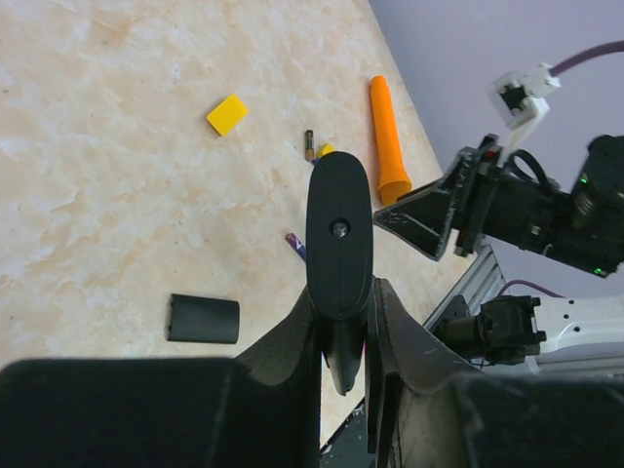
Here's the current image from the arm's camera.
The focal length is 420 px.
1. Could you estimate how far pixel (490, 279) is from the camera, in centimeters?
Roughly 82.8 cm.
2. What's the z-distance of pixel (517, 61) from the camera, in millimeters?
Roughly 715 mm.
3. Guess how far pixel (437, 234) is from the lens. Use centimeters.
Roughly 36.8 cm.
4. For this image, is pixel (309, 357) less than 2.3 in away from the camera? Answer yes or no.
No.
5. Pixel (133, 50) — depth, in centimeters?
Roughly 40.8 cm.
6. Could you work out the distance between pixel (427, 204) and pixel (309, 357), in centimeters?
Roughly 29.0 cm.
